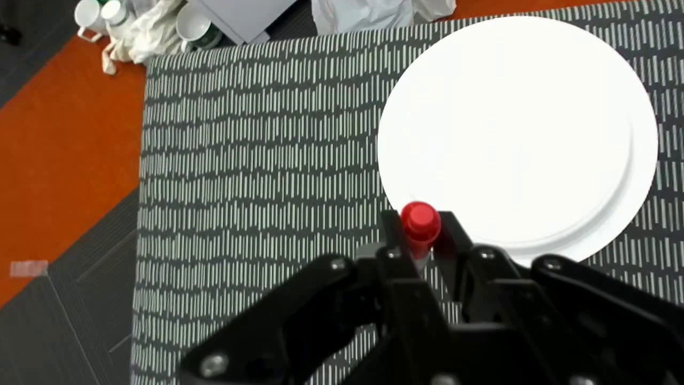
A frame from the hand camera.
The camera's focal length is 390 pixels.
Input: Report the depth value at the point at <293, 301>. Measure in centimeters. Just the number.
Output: 10.2
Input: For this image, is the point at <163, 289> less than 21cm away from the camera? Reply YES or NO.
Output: NO
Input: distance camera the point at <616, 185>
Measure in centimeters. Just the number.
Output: 36.9
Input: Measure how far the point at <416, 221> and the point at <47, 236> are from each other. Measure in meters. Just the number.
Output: 1.459
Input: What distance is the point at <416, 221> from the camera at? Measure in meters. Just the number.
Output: 0.154
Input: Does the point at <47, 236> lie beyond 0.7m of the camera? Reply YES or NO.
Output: YES
